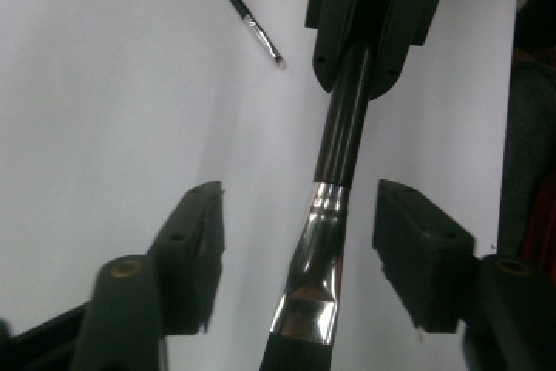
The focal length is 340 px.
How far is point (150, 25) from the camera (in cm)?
19.0
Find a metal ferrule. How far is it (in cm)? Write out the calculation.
Location: (306, 309)
Opposite edges: (301, 339), (339, 186)
Size in the image = √((339 − 301)² + (339 − 186)²) = 158 px
Real size ≈ 4.5 cm
Depth = focal length × real size / size in the image = 340 × 4.5 / 158 = 9.7 cm
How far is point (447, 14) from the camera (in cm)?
20.9
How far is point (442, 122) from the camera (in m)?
0.191
